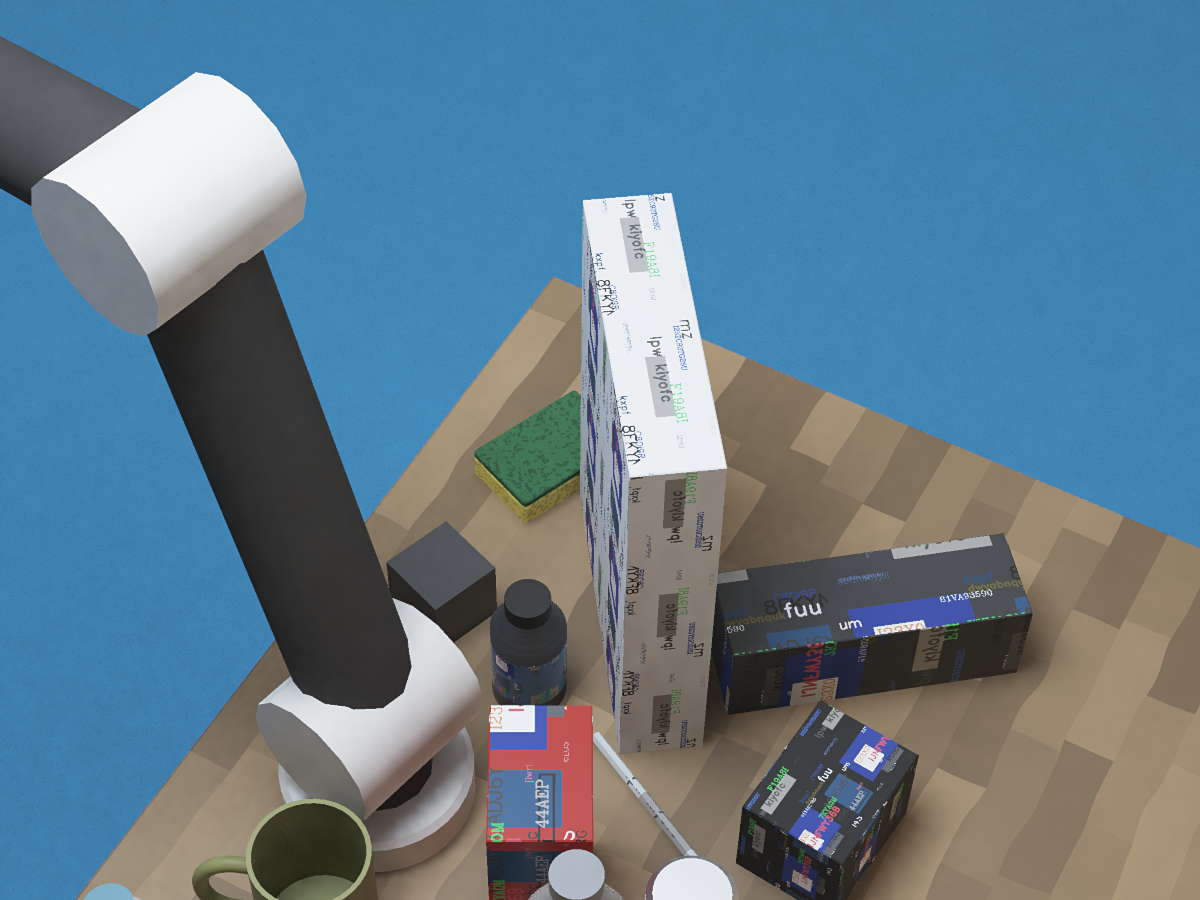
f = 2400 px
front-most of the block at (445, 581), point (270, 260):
the block at (445, 581)
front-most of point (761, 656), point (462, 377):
point (761, 656)
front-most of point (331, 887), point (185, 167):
point (185, 167)
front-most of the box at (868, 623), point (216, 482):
point (216, 482)
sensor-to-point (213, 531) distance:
2.6 metres
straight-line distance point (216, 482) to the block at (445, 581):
0.3 metres
